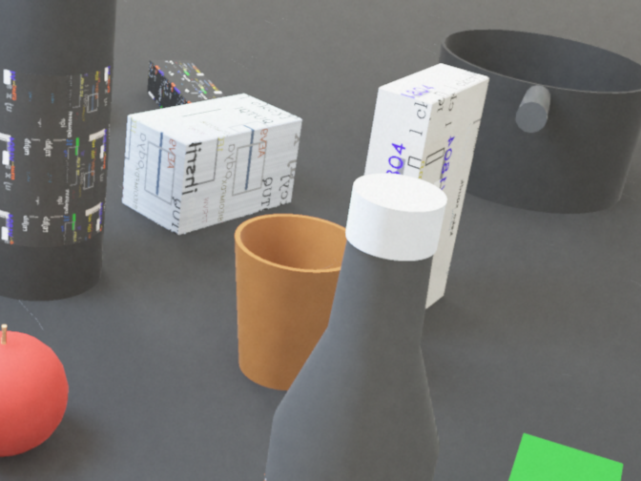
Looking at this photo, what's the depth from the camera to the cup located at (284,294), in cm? approx. 61.3 cm
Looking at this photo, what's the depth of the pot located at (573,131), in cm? approx. 93.7 cm
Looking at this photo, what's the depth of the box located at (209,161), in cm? approx. 81.8 cm
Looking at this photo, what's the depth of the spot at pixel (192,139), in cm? approx. 80.2 cm
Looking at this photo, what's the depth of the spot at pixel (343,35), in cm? approx. 145.0 cm
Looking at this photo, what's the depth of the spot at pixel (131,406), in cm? approx. 61.5 cm
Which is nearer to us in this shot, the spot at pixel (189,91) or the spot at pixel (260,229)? the spot at pixel (260,229)
